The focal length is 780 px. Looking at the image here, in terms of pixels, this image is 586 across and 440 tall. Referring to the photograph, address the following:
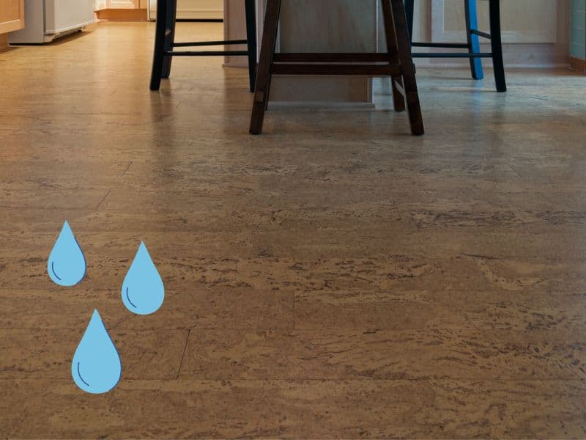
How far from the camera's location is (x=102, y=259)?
1.08 meters

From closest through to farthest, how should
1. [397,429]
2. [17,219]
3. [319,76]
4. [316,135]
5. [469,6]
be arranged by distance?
[397,429]
[17,219]
[316,135]
[319,76]
[469,6]

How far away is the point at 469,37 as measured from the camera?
3262 mm

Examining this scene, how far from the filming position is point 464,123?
7.16 ft

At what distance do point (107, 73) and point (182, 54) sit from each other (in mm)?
680

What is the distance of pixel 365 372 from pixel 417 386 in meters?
0.05

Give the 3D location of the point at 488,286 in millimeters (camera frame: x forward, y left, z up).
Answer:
(982, -245, -83)

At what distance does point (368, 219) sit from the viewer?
1.27 m

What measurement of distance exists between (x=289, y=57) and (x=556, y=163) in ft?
2.68

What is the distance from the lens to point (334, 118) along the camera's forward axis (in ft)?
7.47

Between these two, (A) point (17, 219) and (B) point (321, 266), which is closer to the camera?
(B) point (321, 266)

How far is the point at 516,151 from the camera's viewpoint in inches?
71.6

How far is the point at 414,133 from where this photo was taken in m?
2.01

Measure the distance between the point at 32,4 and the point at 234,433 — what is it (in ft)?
15.2

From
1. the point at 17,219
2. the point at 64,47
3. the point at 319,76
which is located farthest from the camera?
the point at 64,47

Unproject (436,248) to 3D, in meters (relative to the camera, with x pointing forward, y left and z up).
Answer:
(1.13, -0.21, -0.04)

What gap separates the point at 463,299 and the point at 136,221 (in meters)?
0.57

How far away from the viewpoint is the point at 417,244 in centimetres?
114

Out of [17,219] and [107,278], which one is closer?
[107,278]

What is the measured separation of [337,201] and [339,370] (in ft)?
2.16

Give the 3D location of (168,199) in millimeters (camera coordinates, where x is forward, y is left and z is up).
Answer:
(1392, 221, 36)

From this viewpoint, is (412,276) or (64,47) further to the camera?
(64,47)

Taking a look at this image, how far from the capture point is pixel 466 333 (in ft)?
2.76
